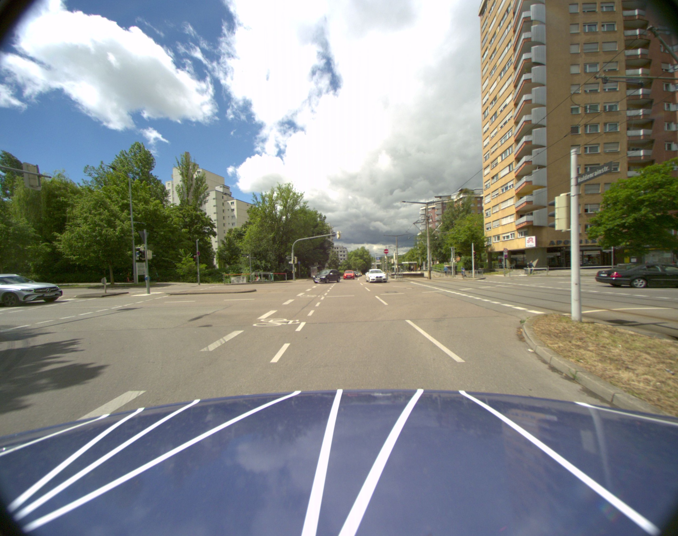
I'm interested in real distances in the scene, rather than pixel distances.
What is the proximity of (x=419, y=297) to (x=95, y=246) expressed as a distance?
26053mm

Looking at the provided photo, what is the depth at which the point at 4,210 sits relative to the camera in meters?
20.7

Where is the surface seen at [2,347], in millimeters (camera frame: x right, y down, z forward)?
(-8217, 1876, 5789)

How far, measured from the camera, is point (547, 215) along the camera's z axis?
109 feet

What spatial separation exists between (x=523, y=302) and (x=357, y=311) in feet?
24.0

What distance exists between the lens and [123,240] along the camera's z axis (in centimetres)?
2091

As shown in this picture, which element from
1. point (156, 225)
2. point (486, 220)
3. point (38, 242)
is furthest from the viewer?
point (486, 220)

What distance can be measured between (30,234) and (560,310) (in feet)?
128

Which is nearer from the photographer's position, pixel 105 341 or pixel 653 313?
pixel 105 341

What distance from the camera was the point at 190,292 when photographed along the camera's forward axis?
1586 cm

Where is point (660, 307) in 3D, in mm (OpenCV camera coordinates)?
(11236, 1294, 8363)

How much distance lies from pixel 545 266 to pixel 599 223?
27.7 ft

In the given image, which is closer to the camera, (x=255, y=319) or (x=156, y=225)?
(x=255, y=319)

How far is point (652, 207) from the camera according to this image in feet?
74.5

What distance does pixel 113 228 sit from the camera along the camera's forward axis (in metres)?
22.3

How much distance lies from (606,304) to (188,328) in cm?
1489

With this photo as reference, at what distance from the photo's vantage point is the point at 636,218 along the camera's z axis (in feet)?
75.1

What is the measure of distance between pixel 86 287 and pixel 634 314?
34.8 meters

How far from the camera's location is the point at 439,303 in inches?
413

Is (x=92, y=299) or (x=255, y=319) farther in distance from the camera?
(x=92, y=299)

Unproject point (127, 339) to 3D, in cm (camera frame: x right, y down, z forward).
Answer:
(-559, 179, 625)

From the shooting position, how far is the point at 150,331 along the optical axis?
6.92 m

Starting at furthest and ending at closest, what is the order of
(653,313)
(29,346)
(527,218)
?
(527,218), (653,313), (29,346)
